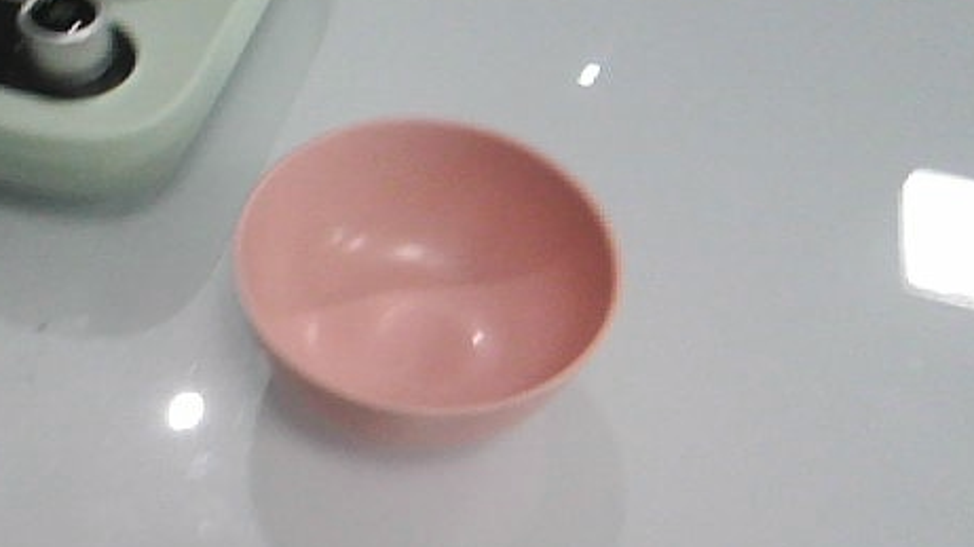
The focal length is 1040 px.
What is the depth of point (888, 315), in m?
0.437
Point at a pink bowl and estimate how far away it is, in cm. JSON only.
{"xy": [429, 271], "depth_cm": 40.4}
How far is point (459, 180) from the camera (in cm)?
39.4
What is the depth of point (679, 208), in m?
0.470
